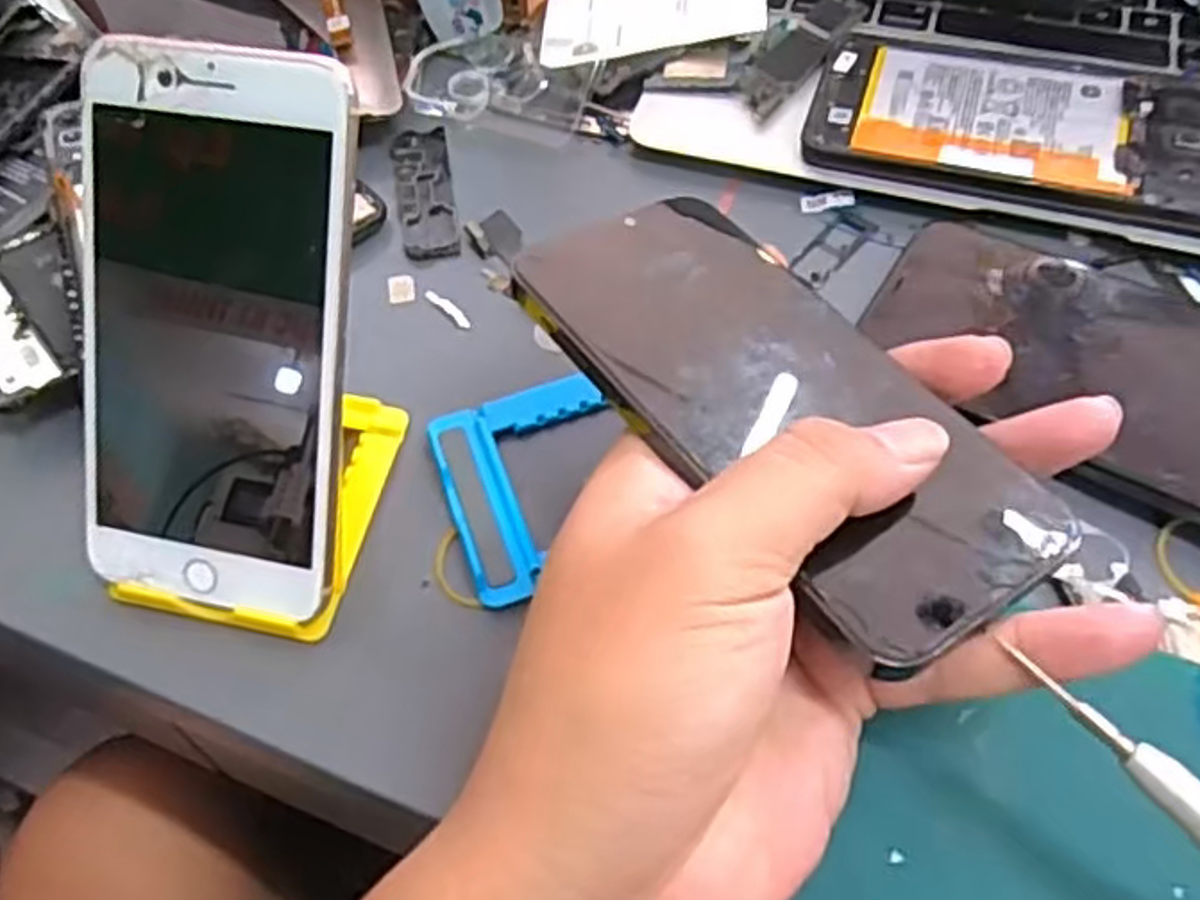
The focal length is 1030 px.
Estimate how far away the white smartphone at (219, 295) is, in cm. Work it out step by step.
Edge pixels: (223, 43), (192, 604)
Actual span across the line of sight ≈ 15.3 cm
Apparent span = √((223 - 192)² + (604 - 43)²) = 562 px
Distance from the camera = focal length × actual span / apparent span = 1030 × 15.3 / 562 = 28.0 cm
